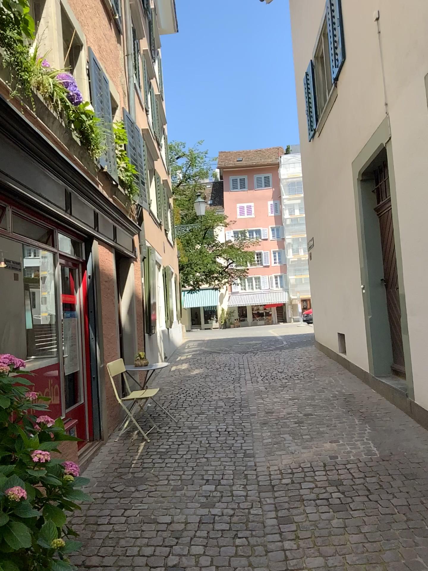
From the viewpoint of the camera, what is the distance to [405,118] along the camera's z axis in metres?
4.54

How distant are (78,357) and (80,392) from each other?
0.37 metres

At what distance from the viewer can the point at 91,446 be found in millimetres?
4574

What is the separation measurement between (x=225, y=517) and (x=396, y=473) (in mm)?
1400

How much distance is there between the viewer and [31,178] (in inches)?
135

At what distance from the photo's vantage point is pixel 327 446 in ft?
14.2

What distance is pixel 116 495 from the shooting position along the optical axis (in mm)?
3551

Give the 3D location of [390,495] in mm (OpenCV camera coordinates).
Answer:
(1204, 1451, 3268)

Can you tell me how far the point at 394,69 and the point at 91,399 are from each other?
444 cm

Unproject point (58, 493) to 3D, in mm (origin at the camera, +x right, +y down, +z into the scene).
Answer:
(-689, 917, 2088)

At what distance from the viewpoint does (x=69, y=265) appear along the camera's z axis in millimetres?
4414

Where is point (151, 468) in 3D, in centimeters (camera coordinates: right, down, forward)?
(-54, 157, 405)

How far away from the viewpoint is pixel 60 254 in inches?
166

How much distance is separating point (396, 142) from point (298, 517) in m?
3.63

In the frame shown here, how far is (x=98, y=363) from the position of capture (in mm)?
4992

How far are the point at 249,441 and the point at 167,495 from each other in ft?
4.30

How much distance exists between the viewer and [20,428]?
6.59ft
